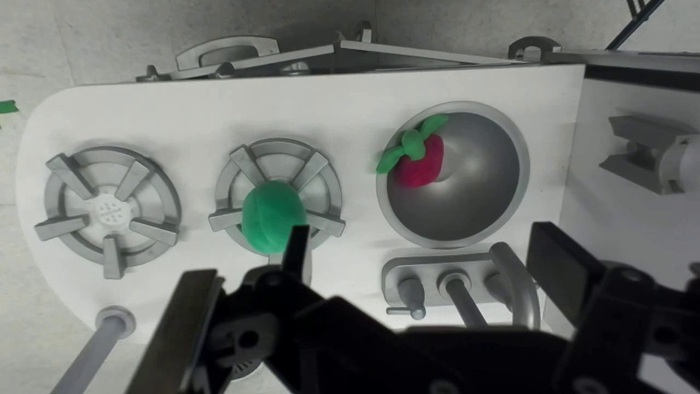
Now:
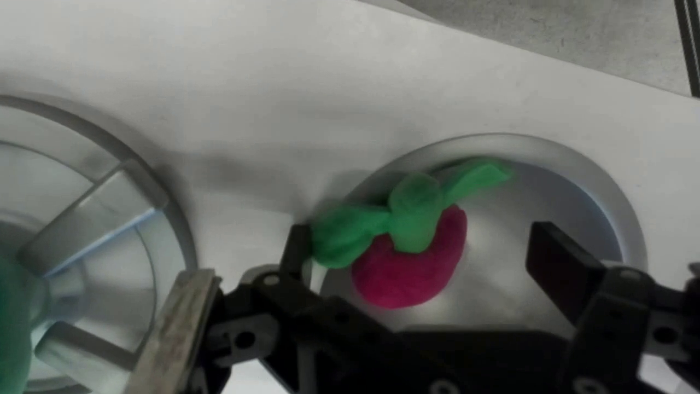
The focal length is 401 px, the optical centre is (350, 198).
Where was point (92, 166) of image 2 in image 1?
[301, 155]
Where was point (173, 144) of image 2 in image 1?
[323, 141]
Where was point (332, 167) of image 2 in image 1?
[380, 134]
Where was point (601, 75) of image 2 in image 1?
[476, 70]
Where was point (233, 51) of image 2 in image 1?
[336, 104]
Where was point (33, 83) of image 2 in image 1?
[277, 132]
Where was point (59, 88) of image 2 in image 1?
[285, 132]
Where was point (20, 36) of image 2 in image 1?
[272, 119]
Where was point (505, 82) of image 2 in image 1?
[437, 84]
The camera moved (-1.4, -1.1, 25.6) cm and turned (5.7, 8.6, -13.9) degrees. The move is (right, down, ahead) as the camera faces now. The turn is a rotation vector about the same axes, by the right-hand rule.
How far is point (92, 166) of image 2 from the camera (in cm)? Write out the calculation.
Same point in image 1: (301, 155)
Lens distortion: small
Corrected for the turn = (301, 155) rotated by (-5.7, -8.6, 13.9) degrees = (247, 176)
Shift in x = 247 - 92 = 155 px
Pixels from centre = 247 - 350 = -103 px
Depth = (focal length * move right - pixels from centre * move ahead) / shift = (401 * (-1.4) - (-103) * 25.6) / 155 = (-561.4 - (-2636.8)) / 155 = 2075.4 / 155 = 13.4 cm
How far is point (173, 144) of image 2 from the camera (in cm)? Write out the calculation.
Same point in image 1: (323, 141)
Lens distortion: small
Corrected for the turn = (323, 141) rotated by (-5.7, -8.6, 13.9) degrees = (273, 168)
Shift in x = 273 - 173 = 100 px
Pixels from centre = 273 - 350 = -77 px
Depth = (focal length * move right - pixels from centre * move ahead) / shift = (401 * (-1.4) - (-77) * 25.6) / 100 = (-561.4 - (-1971.2)) / 100 = 1409.8 / 100 = 14.1 cm
